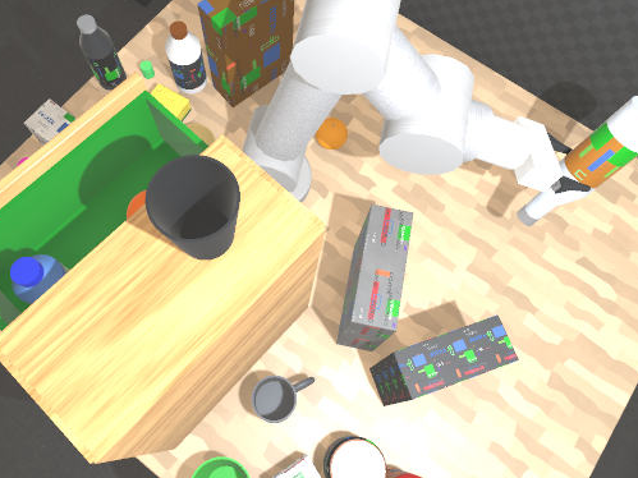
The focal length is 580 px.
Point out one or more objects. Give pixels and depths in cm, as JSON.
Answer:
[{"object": "jar", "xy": [354, 468], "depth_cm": 83.0}, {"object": "bottle", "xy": [186, 59], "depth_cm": 101.3}]

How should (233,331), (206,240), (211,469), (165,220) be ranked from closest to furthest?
(206,240) < (165,220) < (233,331) < (211,469)

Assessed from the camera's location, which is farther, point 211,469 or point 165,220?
point 211,469

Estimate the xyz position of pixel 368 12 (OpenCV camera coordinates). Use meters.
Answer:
(0.050, -0.229, 0.576)

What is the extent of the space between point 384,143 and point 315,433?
0.498 meters

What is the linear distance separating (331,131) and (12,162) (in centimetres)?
59.6

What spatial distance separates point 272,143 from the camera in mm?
850

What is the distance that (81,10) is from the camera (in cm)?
213.1

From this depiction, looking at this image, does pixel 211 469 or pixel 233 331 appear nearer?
pixel 233 331

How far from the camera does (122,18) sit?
6.992ft

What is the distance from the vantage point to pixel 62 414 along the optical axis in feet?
1.742

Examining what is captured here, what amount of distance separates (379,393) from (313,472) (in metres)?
0.173

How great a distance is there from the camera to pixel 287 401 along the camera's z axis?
94.6cm

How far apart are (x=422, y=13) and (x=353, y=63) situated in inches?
25.84

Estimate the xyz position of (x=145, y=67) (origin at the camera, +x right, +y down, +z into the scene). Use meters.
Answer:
(-0.337, -0.334, 1.096)

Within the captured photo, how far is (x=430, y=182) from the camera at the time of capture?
108.9cm

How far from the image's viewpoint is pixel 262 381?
886 mm

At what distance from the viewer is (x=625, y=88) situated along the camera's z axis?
1.018m
